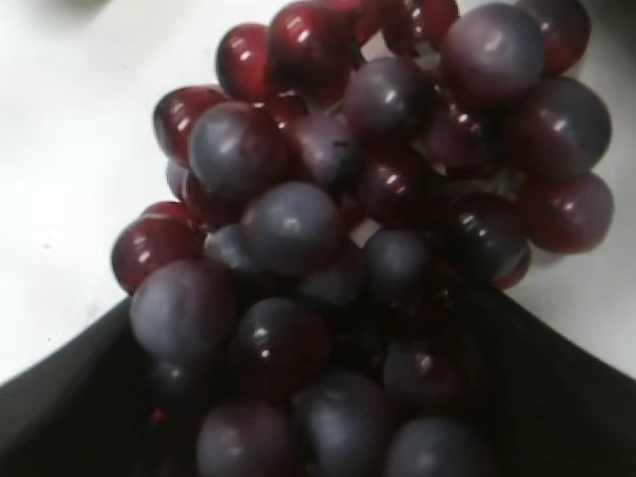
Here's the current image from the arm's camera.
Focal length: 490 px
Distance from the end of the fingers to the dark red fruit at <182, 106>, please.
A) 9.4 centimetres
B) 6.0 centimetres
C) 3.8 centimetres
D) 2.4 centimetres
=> B) 6.0 centimetres
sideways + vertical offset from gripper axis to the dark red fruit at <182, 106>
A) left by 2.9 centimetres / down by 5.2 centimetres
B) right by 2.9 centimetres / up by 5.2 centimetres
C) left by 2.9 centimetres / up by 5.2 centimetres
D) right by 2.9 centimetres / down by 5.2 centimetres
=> C) left by 2.9 centimetres / up by 5.2 centimetres
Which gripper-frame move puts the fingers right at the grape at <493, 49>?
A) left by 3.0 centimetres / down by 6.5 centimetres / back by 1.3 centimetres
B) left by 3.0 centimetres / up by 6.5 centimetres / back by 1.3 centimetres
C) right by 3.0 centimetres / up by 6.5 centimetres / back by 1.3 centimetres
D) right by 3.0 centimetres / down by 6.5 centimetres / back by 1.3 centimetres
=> C) right by 3.0 centimetres / up by 6.5 centimetres / back by 1.3 centimetres
